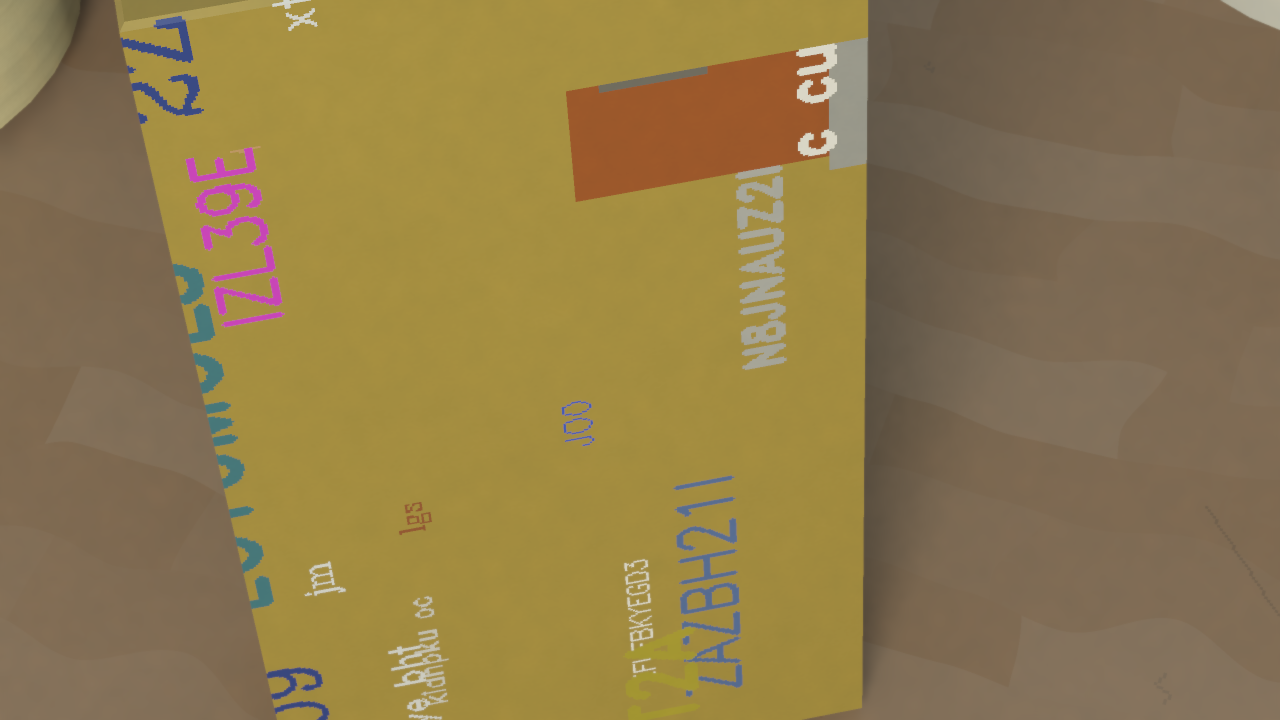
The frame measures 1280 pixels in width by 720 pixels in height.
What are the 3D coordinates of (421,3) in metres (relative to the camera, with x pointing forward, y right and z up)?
(0.422, -0.026, 0.042)

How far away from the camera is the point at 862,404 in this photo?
19.71 inches

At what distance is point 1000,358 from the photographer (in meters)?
0.605

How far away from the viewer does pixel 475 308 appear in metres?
0.468

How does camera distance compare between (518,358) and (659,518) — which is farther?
(659,518)

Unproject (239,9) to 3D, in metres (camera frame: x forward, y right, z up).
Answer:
(0.417, -0.047, 0.041)

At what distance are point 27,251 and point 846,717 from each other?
0.172m

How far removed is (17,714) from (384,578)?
0.295ft

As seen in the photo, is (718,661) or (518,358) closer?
(518,358)

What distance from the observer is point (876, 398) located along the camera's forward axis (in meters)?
0.601

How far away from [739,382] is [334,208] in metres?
0.071

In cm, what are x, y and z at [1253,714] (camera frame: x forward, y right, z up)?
(55.9, 9.6, -5.5)

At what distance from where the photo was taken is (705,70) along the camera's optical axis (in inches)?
17.37

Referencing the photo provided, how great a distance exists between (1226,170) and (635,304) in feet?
0.618

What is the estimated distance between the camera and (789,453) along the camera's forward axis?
0.506 metres

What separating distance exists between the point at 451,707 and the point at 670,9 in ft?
0.481

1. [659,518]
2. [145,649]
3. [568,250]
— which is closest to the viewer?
[568,250]

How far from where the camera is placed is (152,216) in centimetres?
63.3

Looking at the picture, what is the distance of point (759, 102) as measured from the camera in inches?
17.63

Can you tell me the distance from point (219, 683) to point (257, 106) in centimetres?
16.5

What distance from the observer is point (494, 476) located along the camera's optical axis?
49.7 cm

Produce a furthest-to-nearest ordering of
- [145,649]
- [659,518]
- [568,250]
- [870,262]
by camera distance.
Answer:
[870,262], [145,649], [659,518], [568,250]

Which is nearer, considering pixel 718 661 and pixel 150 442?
pixel 718 661
